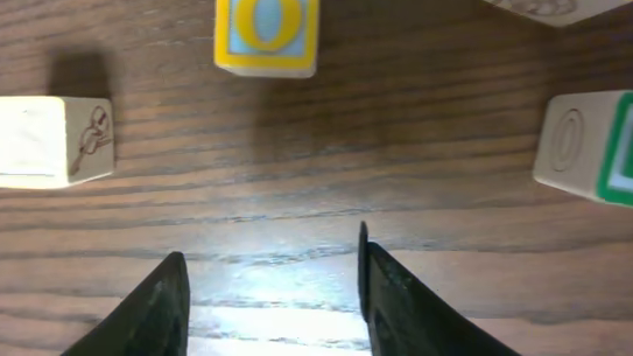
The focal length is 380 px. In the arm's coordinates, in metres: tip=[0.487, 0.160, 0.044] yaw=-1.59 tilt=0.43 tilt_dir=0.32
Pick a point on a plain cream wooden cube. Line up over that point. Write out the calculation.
Plain cream wooden cube: pixel (46, 142)
Going straight down, the gripper lands at: (285, 233)
Error right in the picture ≈ -0.075 m
Error up in the picture ≈ 0.034 m
Picture right, in the arm's axes = (cos(yaw), sin(yaw)) = (cos(-1.59), sin(-1.59)) = (-0.019, -1.000)
Picture up, in the arm's axes = (-sin(yaw), cos(yaw)) = (1.000, -0.019)
Move = error right × picture right + error up × picture up = -0.075 × (-0.019, -1.000) + 0.034 × (1.000, -0.019) = (0.035, 0.074) m
Goal = tip + move = (0.487, 0.160) + (0.035, 0.074) = (0.522, 0.234) m
Length of the move = √(0.035² + 0.074²) = 0.082 m
Lined up already (within 0.02 m)? 0.082 ≥ 0.02, so no
